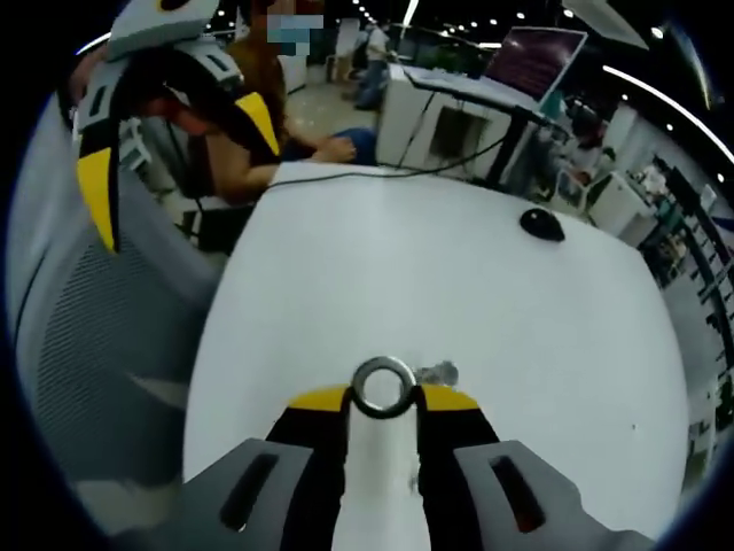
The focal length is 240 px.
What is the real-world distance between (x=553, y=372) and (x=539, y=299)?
10.3 cm

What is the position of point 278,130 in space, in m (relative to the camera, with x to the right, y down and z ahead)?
(-0.257, -0.399, 0.522)

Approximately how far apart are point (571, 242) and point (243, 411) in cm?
58.7

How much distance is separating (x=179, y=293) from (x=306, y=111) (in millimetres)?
3374

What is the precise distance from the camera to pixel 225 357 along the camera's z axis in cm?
18.5

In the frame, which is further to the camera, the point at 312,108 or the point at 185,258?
the point at 312,108

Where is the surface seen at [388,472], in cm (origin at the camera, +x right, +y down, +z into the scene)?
(1.1, 15.4, 15.0)

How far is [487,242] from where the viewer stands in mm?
319

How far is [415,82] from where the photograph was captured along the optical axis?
30.2cm

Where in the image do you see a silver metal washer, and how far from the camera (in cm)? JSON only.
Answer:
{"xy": [358, 385], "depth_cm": 12.8}

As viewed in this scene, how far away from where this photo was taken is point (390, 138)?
1771 millimetres

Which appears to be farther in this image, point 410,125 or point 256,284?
point 410,125

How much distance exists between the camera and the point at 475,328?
23.7 centimetres

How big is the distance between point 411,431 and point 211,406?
17.5 centimetres

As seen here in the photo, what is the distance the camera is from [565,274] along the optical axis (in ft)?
1.024

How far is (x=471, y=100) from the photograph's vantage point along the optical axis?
0.320 m

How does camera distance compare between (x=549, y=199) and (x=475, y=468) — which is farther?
(x=549, y=199)

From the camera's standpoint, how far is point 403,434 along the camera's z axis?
0.171 meters
